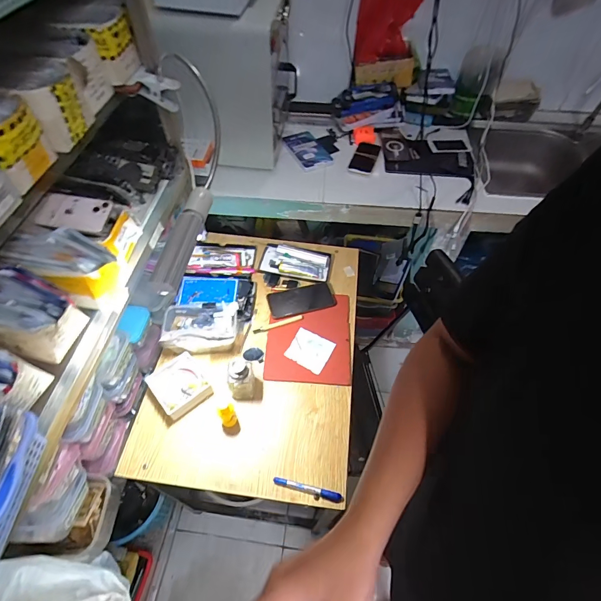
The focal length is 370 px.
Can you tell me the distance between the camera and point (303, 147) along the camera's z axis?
1.094 m

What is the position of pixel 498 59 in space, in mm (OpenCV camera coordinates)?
(564, -689, 1047)

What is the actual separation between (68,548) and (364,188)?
1123 millimetres

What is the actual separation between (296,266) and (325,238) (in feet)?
1.927

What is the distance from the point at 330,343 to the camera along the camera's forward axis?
2.833ft

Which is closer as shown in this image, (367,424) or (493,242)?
(367,424)

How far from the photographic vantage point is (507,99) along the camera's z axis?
1.048m

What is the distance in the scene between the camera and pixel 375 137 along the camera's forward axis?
1.105 metres

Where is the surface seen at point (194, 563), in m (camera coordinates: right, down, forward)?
(-0.346, 0.863, 1.202)

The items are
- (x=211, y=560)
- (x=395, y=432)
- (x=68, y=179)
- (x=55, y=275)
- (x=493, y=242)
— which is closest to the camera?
(x=395, y=432)

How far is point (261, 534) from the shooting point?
1244 millimetres

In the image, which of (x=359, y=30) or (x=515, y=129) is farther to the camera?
(x=515, y=129)

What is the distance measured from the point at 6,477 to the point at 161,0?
2.990 ft

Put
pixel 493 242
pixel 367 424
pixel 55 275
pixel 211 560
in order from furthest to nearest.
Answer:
pixel 493 242 > pixel 211 560 > pixel 367 424 > pixel 55 275

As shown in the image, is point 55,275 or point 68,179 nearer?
point 55,275

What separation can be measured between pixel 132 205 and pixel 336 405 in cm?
61.0

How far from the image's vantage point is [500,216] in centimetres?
94.9

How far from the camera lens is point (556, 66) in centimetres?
103.1

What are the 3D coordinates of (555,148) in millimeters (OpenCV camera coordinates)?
(766, -457, 1101)

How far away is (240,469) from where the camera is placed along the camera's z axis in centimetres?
71.8

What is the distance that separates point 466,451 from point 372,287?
905 millimetres

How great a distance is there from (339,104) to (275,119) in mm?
265

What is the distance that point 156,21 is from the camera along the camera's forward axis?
0.763 m
